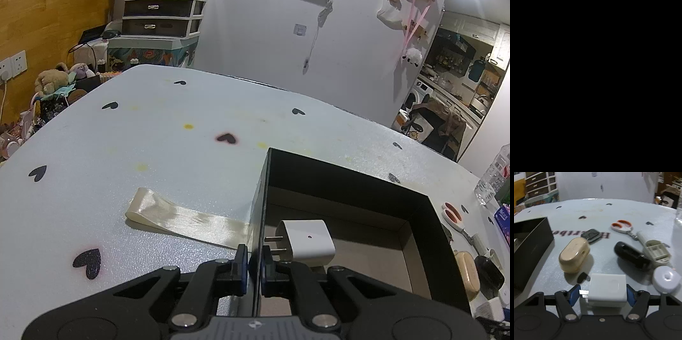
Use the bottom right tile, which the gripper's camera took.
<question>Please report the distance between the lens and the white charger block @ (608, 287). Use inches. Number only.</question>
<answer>4.8</answer>
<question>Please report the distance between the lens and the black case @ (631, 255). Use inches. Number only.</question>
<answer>6.7</answer>
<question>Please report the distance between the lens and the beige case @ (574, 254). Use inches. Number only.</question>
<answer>6.9</answer>
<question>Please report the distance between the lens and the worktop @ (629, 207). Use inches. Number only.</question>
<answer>16.5</answer>
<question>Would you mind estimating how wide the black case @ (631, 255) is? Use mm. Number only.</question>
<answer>23</answer>
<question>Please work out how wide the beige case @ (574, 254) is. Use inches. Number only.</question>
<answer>1.7</answer>
